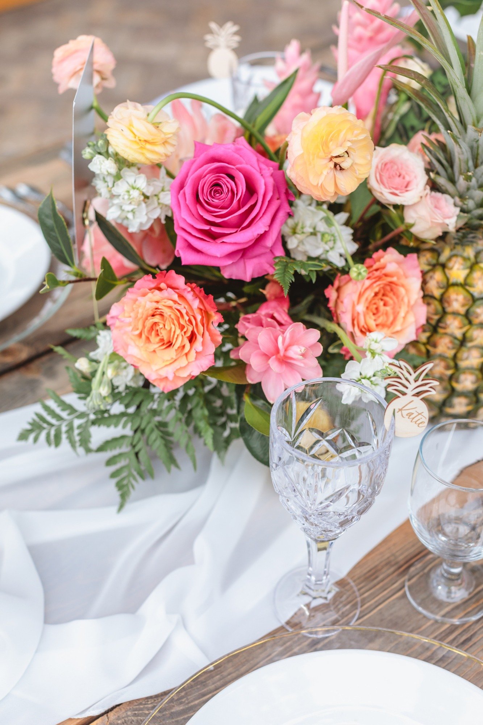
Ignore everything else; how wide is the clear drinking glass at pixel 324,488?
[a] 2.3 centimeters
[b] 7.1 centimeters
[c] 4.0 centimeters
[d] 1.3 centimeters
[b] 7.1 centimeters
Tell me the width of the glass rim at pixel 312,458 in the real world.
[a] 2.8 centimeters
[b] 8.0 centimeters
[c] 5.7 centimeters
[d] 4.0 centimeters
[b] 8.0 centimeters
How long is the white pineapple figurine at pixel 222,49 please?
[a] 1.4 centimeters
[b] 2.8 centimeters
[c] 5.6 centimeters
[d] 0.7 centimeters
[c] 5.6 centimeters
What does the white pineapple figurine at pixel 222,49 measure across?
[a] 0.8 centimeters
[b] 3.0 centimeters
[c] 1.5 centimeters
[b] 3.0 centimeters
